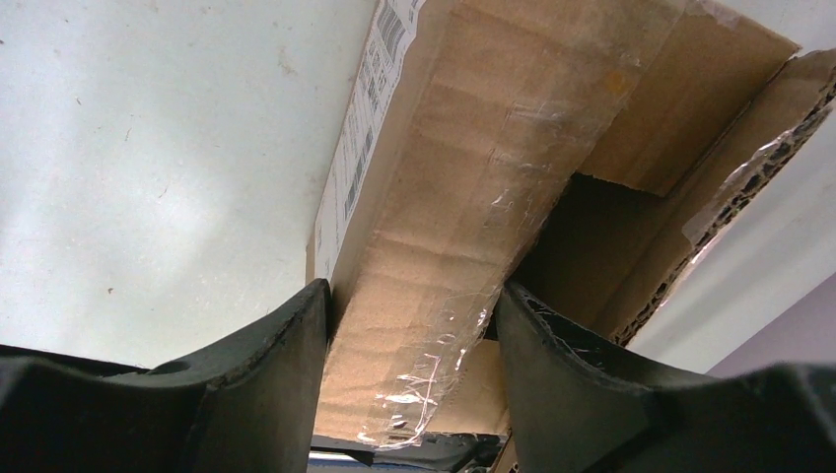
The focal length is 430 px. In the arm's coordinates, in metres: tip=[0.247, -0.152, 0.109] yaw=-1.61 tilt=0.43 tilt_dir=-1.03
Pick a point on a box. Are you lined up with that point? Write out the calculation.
Box: pixel (497, 86)
Where the gripper would land: (414, 287)
Offset right in the image ≈ 0.016 m
Offset up in the image ≈ 0.074 m
Image right, in the arm's axes = (cos(yaw), sin(yaw)) = (cos(-1.61), sin(-1.61)) = (-0.039, -0.999)
Image up, in the arm's axes = (-sin(yaw), cos(yaw)) = (0.999, -0.039)
Move = offset right × image right + offset up × image up = 0.016 × (-0.039, -0.999) + 0.074 × (0.999, -0.039) = (0.073, -0.019) m
New position = tip + move = (0.247, -0.152) + (0.073, -0.019) = (0.320, -0.171) m
Length of the move = √(0.073² + (-0.019)²) = 0.075 m
Lined up (within 0.02 m)? 0.075 ≥ 0.02, so no
